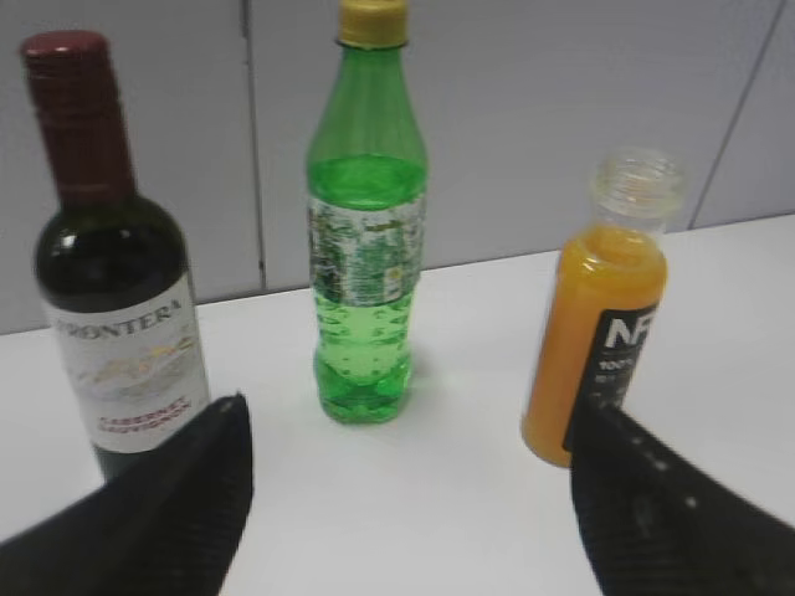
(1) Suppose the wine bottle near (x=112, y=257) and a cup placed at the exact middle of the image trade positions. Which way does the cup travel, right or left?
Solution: left
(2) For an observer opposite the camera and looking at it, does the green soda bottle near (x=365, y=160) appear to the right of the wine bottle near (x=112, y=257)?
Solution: no
